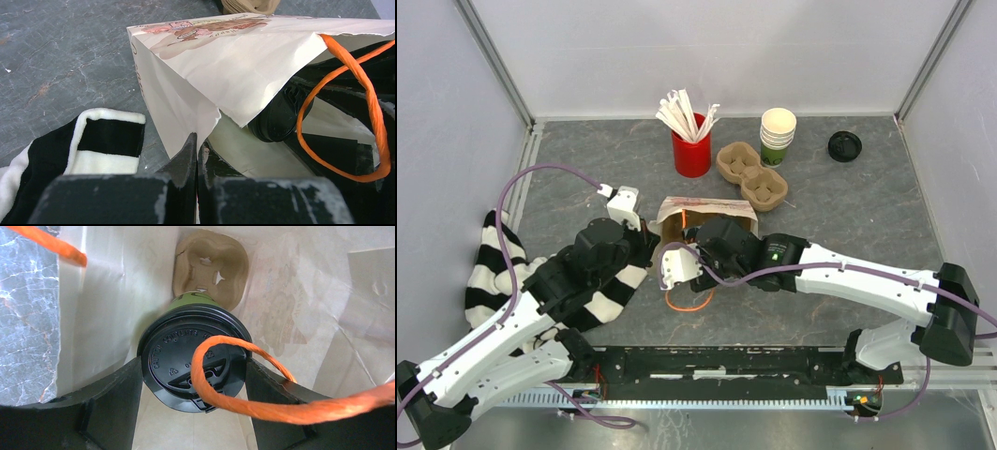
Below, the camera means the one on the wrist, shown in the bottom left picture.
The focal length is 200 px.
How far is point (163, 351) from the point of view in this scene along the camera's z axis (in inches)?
5.51

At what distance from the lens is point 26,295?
0.697 ft

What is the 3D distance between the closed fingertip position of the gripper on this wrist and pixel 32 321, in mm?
199

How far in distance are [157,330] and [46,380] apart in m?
0.20

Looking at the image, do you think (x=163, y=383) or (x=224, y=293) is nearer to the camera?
(x=163, y=383)

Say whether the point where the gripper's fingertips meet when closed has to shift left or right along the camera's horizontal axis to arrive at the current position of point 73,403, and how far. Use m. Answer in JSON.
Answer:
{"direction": "left", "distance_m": 0.039}

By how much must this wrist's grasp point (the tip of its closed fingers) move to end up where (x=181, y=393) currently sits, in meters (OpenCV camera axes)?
(-0.010, 0.024, 0.003)

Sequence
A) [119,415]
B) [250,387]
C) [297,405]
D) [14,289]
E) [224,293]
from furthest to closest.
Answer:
1. [224,293]
2. [14,289]
3. [250,387]
4. [119,415]
5. [297,405]

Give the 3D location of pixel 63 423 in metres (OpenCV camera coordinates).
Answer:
(-0.038, 0.024, 0.057)

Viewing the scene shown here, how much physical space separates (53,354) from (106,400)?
21.4 centimetres

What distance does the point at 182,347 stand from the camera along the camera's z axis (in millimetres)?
139

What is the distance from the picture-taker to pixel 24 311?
21.6cm

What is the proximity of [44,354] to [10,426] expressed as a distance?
0.788 feet

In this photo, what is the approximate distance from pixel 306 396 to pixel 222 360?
0.07 meters

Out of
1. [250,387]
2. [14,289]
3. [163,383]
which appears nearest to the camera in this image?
[250,387]

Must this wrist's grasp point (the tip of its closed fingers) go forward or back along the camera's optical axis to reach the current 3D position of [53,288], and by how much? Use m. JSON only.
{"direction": "forward", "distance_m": 0.075}

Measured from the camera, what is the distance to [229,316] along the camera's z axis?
0.448 feet

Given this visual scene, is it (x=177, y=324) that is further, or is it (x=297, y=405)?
(x=177, y=324)

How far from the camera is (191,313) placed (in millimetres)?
135

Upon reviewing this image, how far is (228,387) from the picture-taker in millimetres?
149

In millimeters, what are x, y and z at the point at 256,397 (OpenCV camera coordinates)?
(35, 34, 117)

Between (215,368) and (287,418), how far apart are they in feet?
0.26

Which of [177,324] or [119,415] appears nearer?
[119,415]

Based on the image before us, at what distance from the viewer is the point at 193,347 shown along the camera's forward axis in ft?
0.46

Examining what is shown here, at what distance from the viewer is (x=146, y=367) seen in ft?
0.47

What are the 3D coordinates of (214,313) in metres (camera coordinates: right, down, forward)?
(0.012, -0.017, 0.135)
